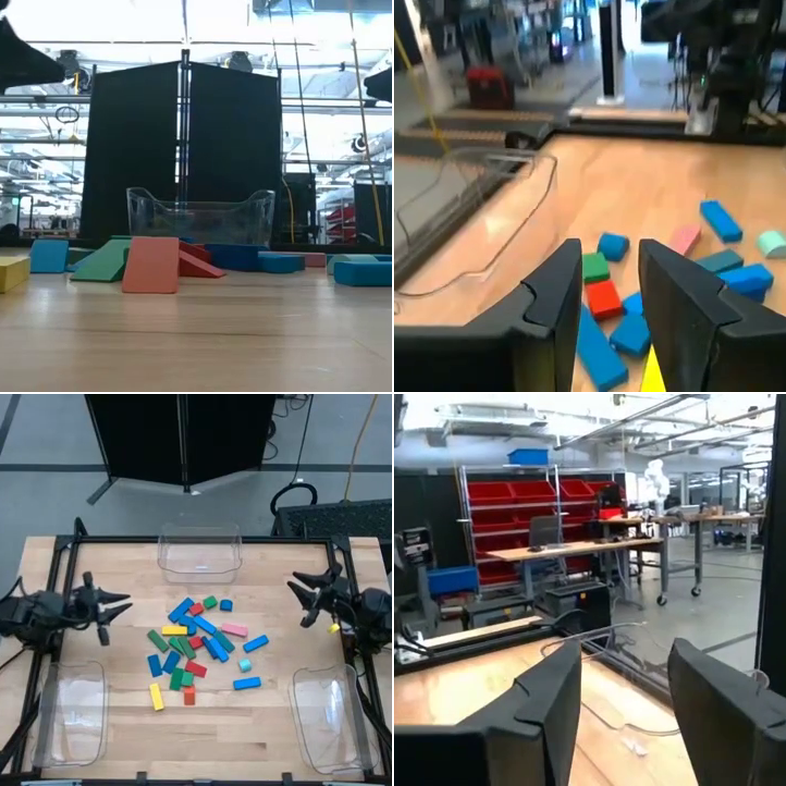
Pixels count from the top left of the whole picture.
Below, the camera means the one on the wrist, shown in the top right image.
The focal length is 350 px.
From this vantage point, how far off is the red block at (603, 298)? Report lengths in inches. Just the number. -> 13.9
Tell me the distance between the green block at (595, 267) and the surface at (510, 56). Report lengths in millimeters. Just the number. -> 4484
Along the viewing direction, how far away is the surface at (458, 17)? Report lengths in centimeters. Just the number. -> 390.1
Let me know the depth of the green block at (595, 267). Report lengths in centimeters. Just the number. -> 39.3
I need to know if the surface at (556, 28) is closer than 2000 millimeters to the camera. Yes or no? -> no
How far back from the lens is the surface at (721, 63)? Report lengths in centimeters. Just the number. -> 62.2
